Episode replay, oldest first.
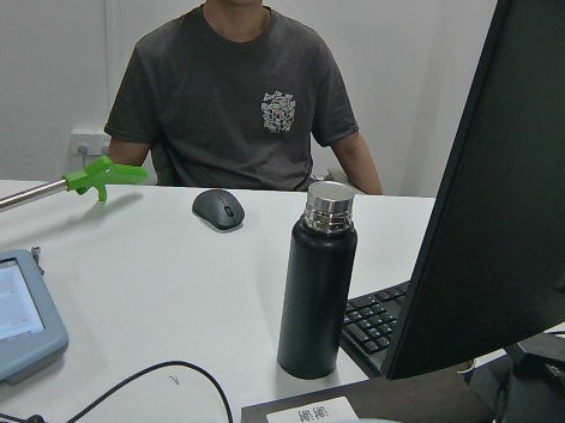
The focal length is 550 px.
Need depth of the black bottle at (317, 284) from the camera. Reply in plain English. Somewhere near 22.8 inches.
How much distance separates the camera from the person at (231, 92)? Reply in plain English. Looks like 48.6 inches.
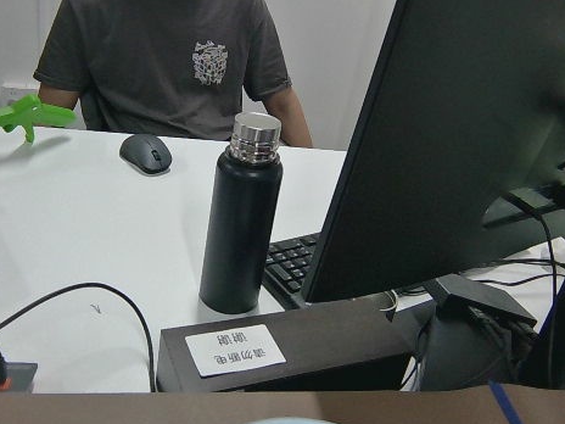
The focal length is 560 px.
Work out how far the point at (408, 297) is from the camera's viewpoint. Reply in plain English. The point at (408, 297) sits about 28.6 inches away.
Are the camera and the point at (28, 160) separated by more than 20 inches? Yes.
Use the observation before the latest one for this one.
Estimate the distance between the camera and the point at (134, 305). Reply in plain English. That's 28.8 inches.
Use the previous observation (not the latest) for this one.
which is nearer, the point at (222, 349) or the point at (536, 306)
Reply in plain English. The point at (536, 306).
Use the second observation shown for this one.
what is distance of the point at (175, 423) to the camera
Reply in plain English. About 15.2 inches from the camera.
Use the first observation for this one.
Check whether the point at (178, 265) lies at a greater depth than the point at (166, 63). No.
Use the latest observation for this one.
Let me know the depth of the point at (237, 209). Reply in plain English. Its depth is about 22.7 inches.
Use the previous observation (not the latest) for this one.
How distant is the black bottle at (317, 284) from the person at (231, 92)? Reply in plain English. The distance is about 29.7 inches.
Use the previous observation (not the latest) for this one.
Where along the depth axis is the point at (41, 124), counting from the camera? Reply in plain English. The point at (41, 124) sits about 85.7 inches away.
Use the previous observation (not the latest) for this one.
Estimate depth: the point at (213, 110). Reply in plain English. 48.8 inches from the camera.
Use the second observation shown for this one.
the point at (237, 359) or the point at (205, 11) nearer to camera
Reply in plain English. The point at (237, 359).
